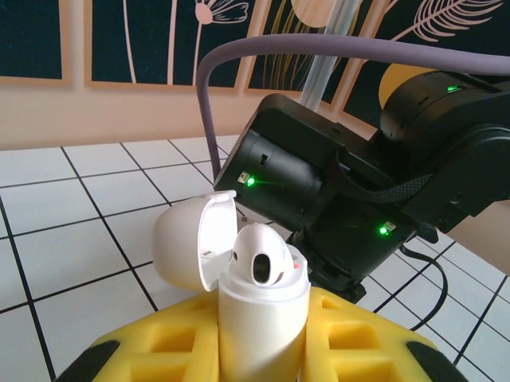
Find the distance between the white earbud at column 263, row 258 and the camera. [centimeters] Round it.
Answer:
7 cm
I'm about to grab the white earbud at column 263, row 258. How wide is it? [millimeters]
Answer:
14 mm
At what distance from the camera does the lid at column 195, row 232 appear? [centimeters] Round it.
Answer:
7 cm
